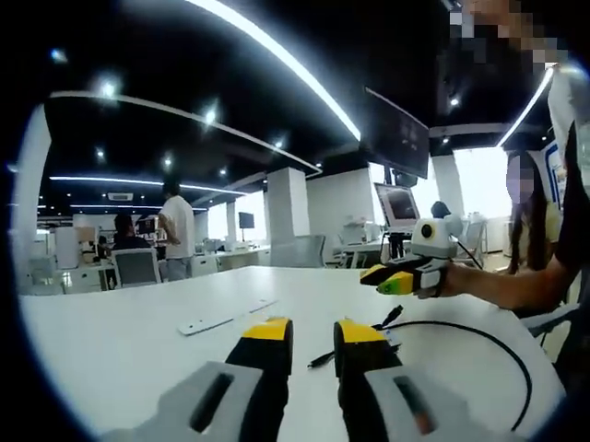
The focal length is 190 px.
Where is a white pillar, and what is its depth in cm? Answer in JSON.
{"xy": [288, 188], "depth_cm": 428.8}
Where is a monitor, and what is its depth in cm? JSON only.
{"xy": [396, 198], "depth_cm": 90.5}
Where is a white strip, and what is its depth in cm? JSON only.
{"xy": [304, 73], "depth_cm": 142.9}
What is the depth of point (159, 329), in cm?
27.0
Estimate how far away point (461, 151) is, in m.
3.27
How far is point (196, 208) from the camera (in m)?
5.95
